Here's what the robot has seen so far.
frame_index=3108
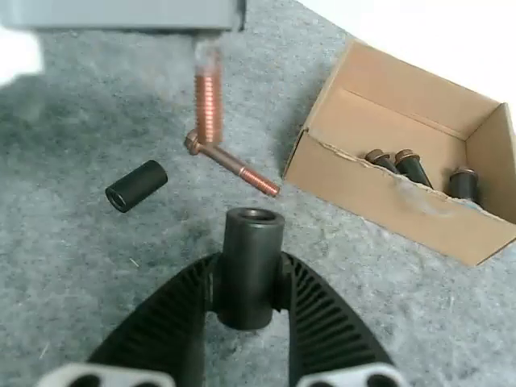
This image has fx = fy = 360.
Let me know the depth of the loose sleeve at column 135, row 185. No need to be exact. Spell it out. Twenty-two centimetres.
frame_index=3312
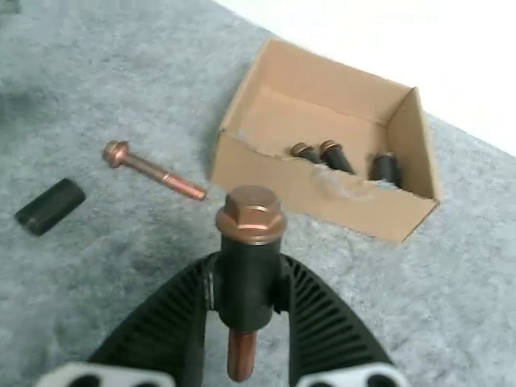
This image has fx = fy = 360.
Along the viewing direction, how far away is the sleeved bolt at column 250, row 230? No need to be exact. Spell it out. Ten centimetres.
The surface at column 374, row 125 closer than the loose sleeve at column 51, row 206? No.
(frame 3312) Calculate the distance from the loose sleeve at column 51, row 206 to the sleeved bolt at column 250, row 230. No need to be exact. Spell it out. Sixteen centimetres.
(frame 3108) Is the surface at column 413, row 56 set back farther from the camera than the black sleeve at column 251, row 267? Yes.
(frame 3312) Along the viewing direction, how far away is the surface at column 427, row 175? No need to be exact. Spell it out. Twenty-six centimetres.
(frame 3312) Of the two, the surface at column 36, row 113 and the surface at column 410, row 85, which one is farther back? The surface at column 410, row 85.
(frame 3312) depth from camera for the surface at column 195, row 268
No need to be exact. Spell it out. Eleven centimetres.
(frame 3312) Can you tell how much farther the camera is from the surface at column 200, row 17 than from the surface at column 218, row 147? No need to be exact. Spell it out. Twenty centimetres.
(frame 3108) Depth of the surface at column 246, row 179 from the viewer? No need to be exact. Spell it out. Twenty-five centimetres.
